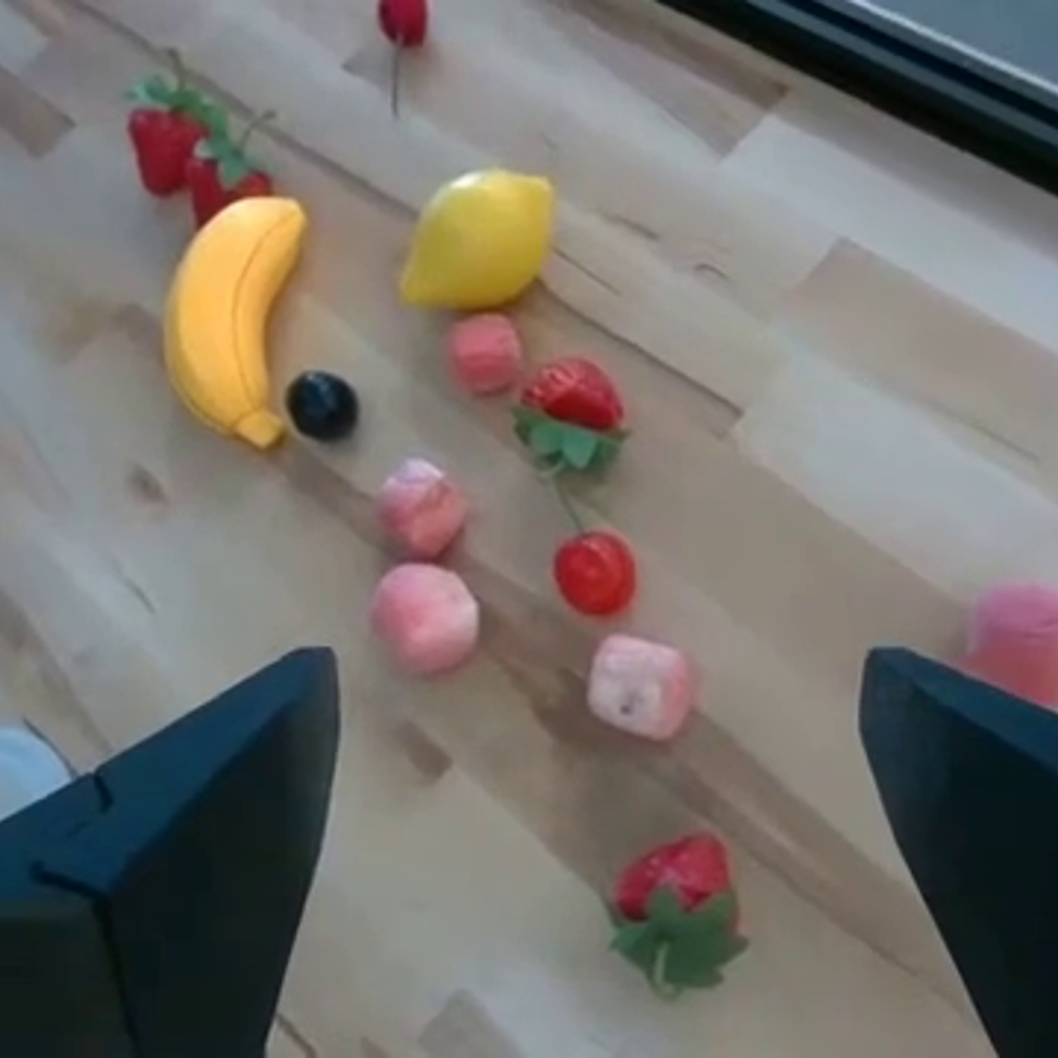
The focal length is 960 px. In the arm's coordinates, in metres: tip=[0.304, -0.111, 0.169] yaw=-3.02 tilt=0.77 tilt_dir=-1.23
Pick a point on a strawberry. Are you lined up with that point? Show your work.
Strawberry: pixel (674, 894)
Spot straight below the gripper: (705, 824)
Error right in the picture ≈ -0.008 m
Error up in the picture ≈ -0.019 m
Picture right, in the arm's axes = (cos(yaw), sin(yaw)) = (cos(-3.02), sin(-3.02)) = (-0.993, -0.121)
Picture up, in the arm's axes = (-sin(yaw), cos(yaw)) = (0.121, -0.993)
Move = error right * picture right + error up * picture up = -0.008 * (-0.993, -0.121) + (-0.019) * (0.121, -0.993) = (0.006, 0.020) m
Goal = tip + move = (0.304, -0.111) + (0.006, 0.020) = (0.310, -0.091) m
Length of the move = sqrt(0.006^2 + 0.020^2) = 0.021 m
Lined up (within 0.02 m)? 0.021 >= 0.02, so no
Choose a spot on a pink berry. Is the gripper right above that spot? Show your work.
Pink berry: pixel (642, 686)
Spot straight below the gripper: (705, 824)
Error right in the picture ≈ -0.015 m
Error up in the picture ≈ 0.034 m
Picture right, in the arm's axes = (cos(yaw), sin(yaw)) = (cos(-3.02), sin(-3.02)) = (-0.993, -0.121)
Picture up, in the arm's axes = (-sin(yaw), cos(yaw)) = (0.121, -0.993)
Move = error right * picture right + error up * picture up = -0.015 * (-0.993, -0.121) + 0.034 * (0.121, -0.993) = (0.019, -0.032) m
Goal = tip + move = (0.304, -0.111) + (0.019, -0.032) = (0.323, -0.143) m
Length of the move = sqrt(0.019^2 + (-0.032)^2) = 0.037 m
Lined up (within 0.02 m)? 0.037 >= 0.02, so no
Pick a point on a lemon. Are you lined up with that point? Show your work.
Lemon: pixel (486, 224)
Spot straight below the gripper: (705, 824)
Error right in the picture ≈ -0.058 m
Error up in the picture ≈ 0.185 m
Picture right, in the arm's axes = (cos(yaw), sin(yaw)) = (cos(-3.02), sin(-3.02)) = (-0.993, -0.121)
Picture up, in the arm's axes = (-sin(yaw), cos(yaw)) = (0.121, -0.993)
Move = error right * picture right + error up * picture up = -0.058 * (-0.993, -0.121) + 0.185 * (0.121, -0.993) = (0.080, -0.177) m
Goal = tip + move = (0.304, -0.111) + (0.080, -0.177) = (0.384, -0.288) m
Length of the move = sqrt(0.080^2 + (-0.177)^2) = 0.194 m
Lined up (within 0.02 m)? 0.194 >= 0.02, so no
